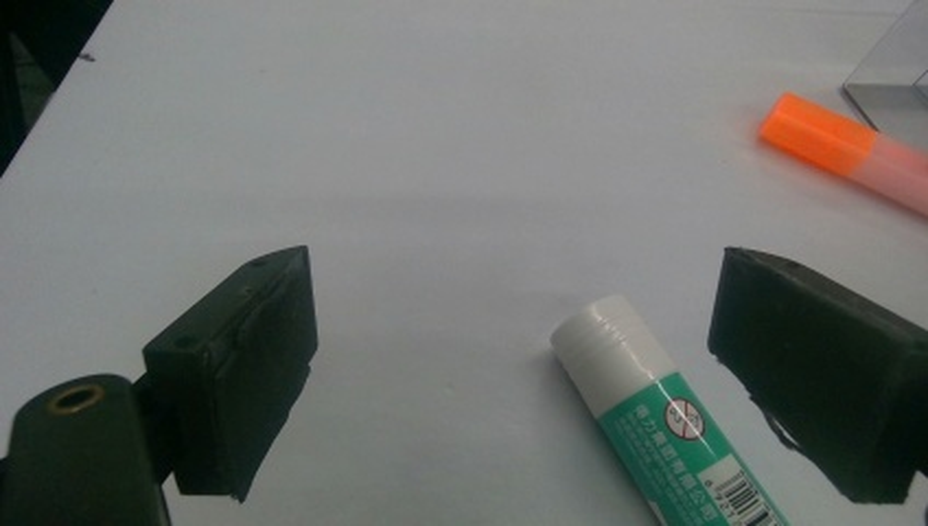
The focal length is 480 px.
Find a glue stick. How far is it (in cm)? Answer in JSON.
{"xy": [701, 487], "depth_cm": 10.8}
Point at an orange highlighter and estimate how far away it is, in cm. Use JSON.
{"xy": [804, 128], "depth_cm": 20.0}
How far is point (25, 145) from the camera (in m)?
0.180
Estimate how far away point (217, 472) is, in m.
0.066
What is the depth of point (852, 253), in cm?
18.3
